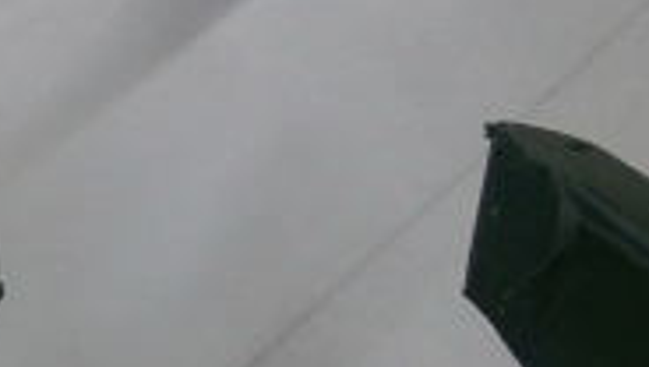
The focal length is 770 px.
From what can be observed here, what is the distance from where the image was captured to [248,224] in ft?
0.62

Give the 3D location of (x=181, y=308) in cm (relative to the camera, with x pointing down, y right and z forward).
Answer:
(2.9, -3.3, 17.5)

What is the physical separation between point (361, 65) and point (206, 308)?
83 mm

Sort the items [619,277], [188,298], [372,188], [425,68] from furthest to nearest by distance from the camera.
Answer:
[425,68], [372,188], [188,298], [619,277]

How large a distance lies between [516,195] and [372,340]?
0.08 m

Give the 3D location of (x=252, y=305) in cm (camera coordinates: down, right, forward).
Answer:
(2.8, -1.7, 17.8)

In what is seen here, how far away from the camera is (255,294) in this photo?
17.9 centimetres

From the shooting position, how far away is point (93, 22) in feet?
0.71

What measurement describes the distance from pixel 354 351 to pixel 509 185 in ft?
0.25

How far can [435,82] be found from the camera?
218 mm

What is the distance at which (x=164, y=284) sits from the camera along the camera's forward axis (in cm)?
17.8

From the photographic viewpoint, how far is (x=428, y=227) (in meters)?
0.19

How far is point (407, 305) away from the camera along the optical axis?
0.599 feet

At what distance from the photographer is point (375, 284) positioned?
184mm

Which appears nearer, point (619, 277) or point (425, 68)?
point (619, 277)

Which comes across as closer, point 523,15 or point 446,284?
point 446,284

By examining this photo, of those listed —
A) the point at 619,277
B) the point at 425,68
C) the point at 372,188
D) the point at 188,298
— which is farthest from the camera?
the point at 425,68

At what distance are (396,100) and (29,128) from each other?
9.8 cm

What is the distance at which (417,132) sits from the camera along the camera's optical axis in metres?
0.21

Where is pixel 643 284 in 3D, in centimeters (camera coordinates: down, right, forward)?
(1.1, 3.2, 8.5)

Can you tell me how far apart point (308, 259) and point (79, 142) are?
67 millimetres

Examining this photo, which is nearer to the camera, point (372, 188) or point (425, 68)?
point (372, 188)

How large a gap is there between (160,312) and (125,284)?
11 mm
